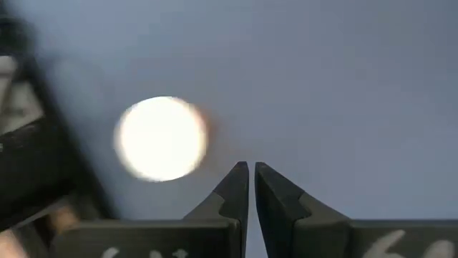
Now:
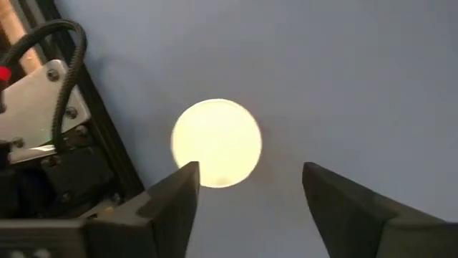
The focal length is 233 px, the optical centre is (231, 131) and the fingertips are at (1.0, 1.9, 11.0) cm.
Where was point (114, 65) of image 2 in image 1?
[66, 63]
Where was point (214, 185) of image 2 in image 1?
[156, 178]
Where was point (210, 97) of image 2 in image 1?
[159, 94]
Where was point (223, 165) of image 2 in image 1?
[164, 159]
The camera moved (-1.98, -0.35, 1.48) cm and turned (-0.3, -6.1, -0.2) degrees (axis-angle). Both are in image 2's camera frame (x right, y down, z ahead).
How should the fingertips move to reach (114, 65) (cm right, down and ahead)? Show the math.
Match in image 1: (66, 63)
Lens distortion: small, but there's too little parallax to triangulate reliably
Depth by eye ≈ 18.8 cm
Right of the camera = (x - centre x) · depth / focal length = (114 - 231) · 18.8 / 233 = -9.4 cm
Down from the camera = (y - centre y) · depth / focal length = (65 - 131) · 18.8 / 233 = -5.3 cm
From the fingertips = (right, down, depth) - fingertips = (-9.4, -5.3, 18.8) - (1.0, 1.9, 11.0) = (-10.4, -7.2, 7.8) cm
Is that point where the fingertips would close? no
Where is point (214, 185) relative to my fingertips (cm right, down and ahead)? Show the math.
Match in image 1: (156, 178)
Lens distortion: small
Corrected for the turn = (156, 178) rotated by (0.3, 6.1, 0.2) degrees = (182, 175)
Shift in x = 182 - 214 = -32 px
Pixels from centre = 182 - 231 = -49 px
Depth = (focal length · move right - pixels from centre · move ahead) / shift = (233 · (-1.98) - (-49) · 1.48) / (-32) = (-461.34 - (-72.52)) / (-32) = -388.82 / (-32) = 12.2 cm
Right of the camera = (x - centre x) · depth / focal length = (214 - 231) · 12.2 / 233 = -0.9 cm
Down from the camera = (y - centre y) · depth / focal length = (185 - 131) · 12.2 / 233 = 2.8 cm
From the fingertips = (right, down, depth) - fingertips = (-0.9, 2.8, 12.2) - (1.0, 1.9, 11.0) = (-1.9, 0.9, 1.2) cm
Is that point where the fingertips would close? maybe
